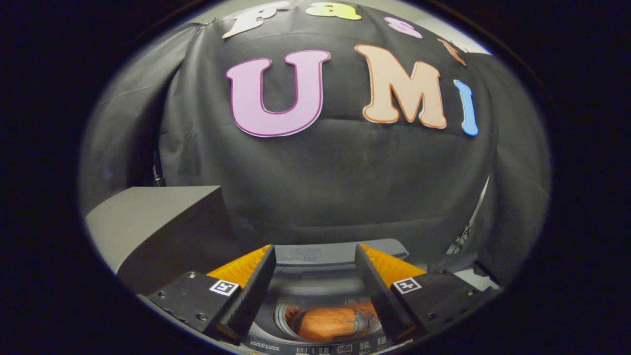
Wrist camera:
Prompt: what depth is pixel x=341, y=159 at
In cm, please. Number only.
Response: 42.6

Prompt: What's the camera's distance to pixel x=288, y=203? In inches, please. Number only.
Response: 18.6

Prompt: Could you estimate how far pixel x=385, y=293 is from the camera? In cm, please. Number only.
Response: 6.4

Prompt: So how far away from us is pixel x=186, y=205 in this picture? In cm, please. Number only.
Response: 16.8

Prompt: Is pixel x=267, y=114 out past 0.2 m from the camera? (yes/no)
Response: Yes.

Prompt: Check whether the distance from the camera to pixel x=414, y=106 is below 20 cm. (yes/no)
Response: No.

